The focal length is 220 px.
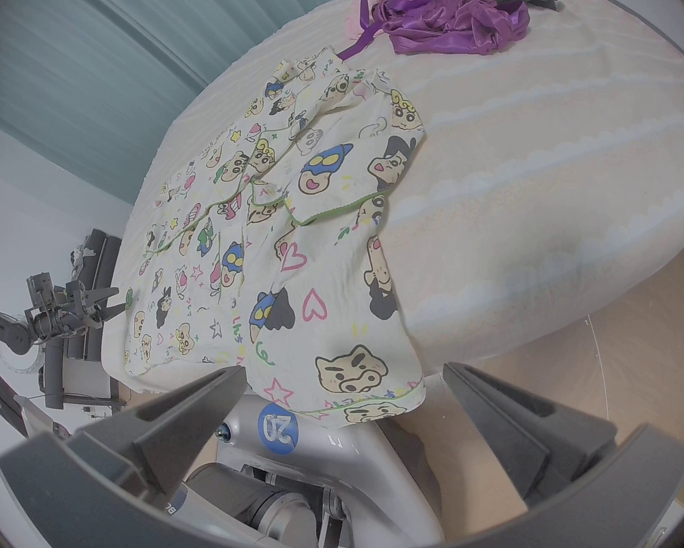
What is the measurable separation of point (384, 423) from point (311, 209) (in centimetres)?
36.8

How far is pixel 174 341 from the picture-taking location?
24.3 centimetres

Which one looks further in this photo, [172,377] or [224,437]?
[224,437]

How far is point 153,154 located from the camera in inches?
51.06

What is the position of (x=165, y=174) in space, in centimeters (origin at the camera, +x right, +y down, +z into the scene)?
(-58.7, -32.1, 54.7)

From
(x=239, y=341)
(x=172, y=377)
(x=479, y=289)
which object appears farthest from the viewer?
(x=172, y=377)

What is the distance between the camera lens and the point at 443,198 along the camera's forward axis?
0.145m

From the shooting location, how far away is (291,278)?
0.161 meters

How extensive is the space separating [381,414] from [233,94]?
796 mm

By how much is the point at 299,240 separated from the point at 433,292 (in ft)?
0.341

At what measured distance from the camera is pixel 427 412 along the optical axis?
454 millimetres

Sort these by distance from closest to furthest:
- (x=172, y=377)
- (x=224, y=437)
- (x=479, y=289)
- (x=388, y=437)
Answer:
(x=479, y=289)
(x=172, y=377)
(x=388, y=437)
(x=224, y=437)

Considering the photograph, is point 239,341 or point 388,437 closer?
point 239,341

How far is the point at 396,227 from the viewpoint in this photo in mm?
155

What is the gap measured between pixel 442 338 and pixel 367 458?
288 millimetres

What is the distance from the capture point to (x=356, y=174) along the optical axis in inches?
6.14

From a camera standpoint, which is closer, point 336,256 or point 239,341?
point 336,256

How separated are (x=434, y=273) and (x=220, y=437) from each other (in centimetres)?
51.5

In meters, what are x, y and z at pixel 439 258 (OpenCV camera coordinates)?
(0.065, -0.010, 0.137)

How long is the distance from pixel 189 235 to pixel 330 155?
0.267 metres

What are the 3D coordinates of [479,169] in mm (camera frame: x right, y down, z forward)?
(105, -77, 137)

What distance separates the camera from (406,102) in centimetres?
17.0

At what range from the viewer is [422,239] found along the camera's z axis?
0.476ft
